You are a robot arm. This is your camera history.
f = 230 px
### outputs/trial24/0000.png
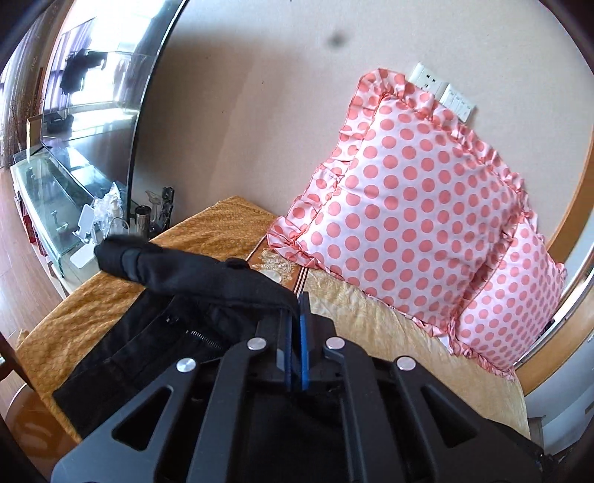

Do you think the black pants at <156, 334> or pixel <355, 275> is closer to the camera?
Measured from the camera, the closer of the black pants at <156, 334> and pixel <355, 275> is the black pants at <156, 334>.
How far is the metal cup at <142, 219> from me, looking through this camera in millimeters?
The distance from the camera to the metal cup at <142, 219> is 558mm.
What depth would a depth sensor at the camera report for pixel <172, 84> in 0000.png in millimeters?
The distance from the camera to pixel <172, 84> in 0000.png is 476mm.
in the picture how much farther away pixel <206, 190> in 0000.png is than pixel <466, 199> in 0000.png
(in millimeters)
Along the optical axis, pixel <206, 190> in 0000.png is offset behind pixel <466, 199> in 0000.png by 244mm.
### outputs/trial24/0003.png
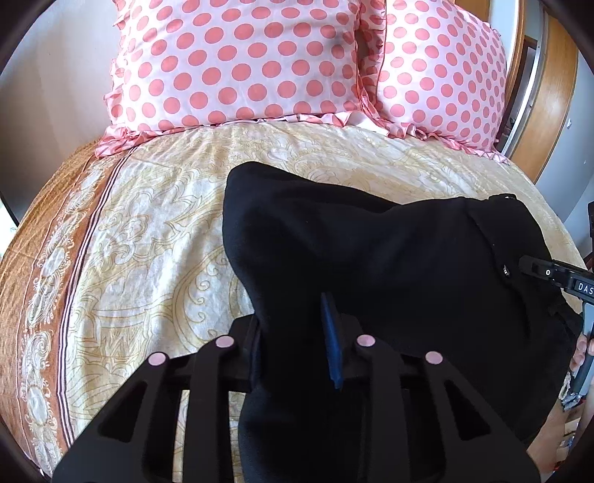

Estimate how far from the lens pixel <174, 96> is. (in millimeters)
Pixel <174, 96> sits 244mm from the camera.
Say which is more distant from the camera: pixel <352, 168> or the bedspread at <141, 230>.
Of pixel <352, 168> and the bedspread at <141, 230>, the one sitting further away is pixel <352, 168>.
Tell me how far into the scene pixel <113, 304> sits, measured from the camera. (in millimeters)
The distance from the camera to pixel <113, 304> is 119mm.
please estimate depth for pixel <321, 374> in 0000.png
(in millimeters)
Along the camera's viewing axis, pixel <321, 374> in 0000.png is 64mm out.
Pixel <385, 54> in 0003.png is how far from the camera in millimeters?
From the lens, pixel <385, 54> in 0003.png is about 296mm away.
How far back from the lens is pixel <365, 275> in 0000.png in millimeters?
Seen from the camera, pixel <365, 275> in 0000.png lies at a depth of 424mm.
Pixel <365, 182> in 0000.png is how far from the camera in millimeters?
The depth of pixel <365, 182> in 0000.png is 397mm.
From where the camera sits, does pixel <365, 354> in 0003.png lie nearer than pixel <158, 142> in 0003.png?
Yes.
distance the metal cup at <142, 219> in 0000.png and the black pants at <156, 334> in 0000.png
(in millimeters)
From the metal cup at <142, 219> in 0000.png to the black pants at <156, 334> in 0000.png it is 502mm.
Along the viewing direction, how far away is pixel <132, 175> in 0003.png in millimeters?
The range from the camera to pixel <132, 175> in 0003.png is 212mm.
